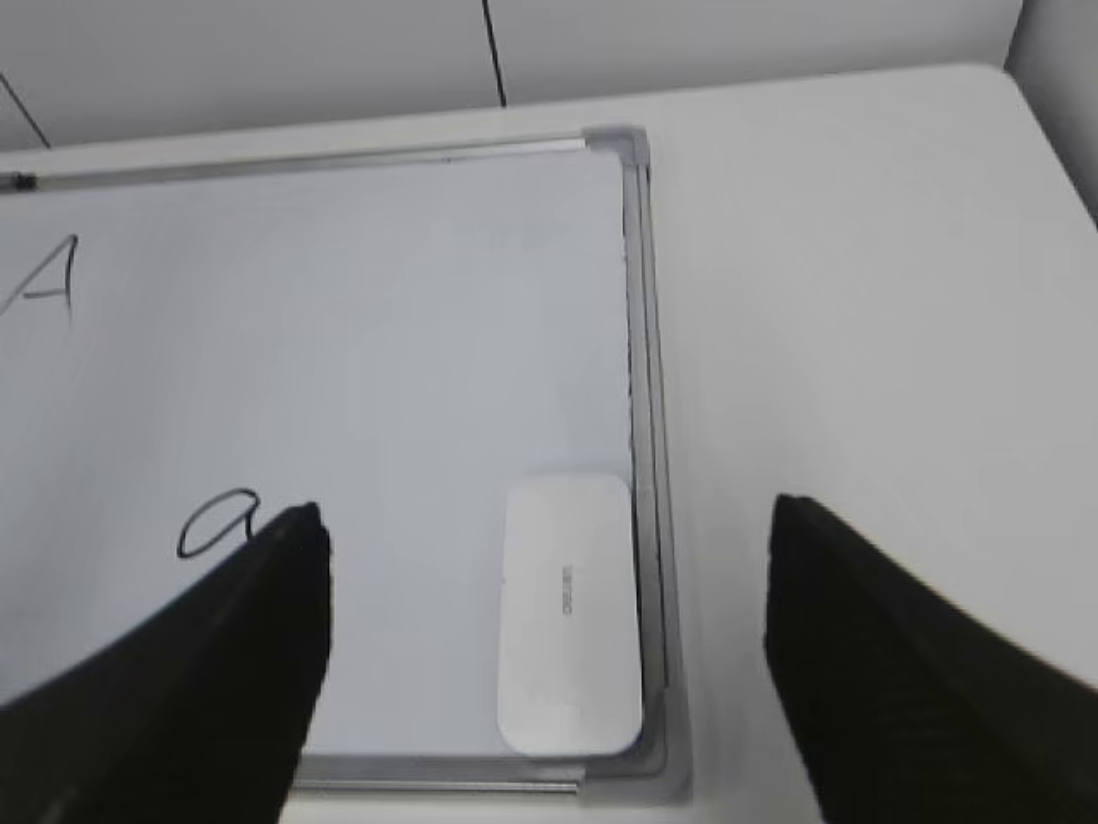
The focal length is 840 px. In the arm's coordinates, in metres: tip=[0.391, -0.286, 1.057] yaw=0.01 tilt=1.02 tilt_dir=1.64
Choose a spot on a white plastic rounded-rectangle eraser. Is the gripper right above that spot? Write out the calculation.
White plastic rounded-rectangle eraser: at (570, 636)
Spot straight below the gripper: (600, 811)
Gap right in the picture ≈ -0.009 m
Gap up in the picture ≈ 0.067 m
Picture right, in the arm's axes = (cos(yaw), sin(yaw)) = (cos(0.01), sin(0.01)) = (1.000, 0.010)
Picture up, in the arm's axes = (-sin(yaw), cos(yaw)) = (-0.010, 1.000)
Move = gap right × picture right + gap up × picture up = -0.009 × (1.000, 0.010) + 0.067 × (-0.010, 1.000) = (-0.010, 0.067) m
New position = tip + move = (0.391, -0.286) + (-0.010, 0.067) = (0.381, -0.219) m
Length of the move = √((-0.010)² + 0.067²) = 0.068 m
Lined up (within 0.02 m)? 0.068 ≥ 0.02, so no
